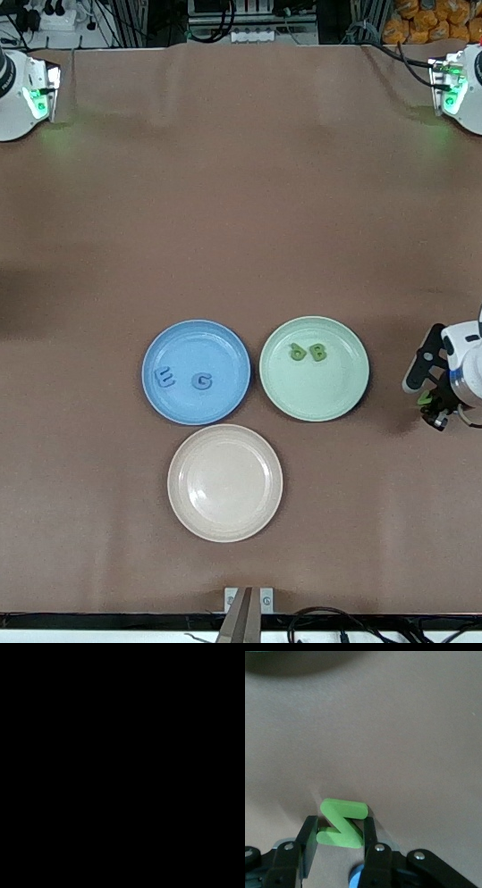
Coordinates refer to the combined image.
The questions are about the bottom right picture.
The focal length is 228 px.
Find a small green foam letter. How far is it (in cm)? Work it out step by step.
Location: (342, 823)
Endpoints: (339, 846), (345, 800)
Size in pixels = √((345 − 339)² + (846 − 800)²) = 46 px
Physical size ≈ 3.2 cm
Distance = focal length × physical size ÷ size in pixels = 228 × 3.2 ÷ 46 = 15.9 cm
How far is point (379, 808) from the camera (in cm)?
15.8
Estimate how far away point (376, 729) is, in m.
0.156
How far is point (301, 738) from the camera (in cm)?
15.9
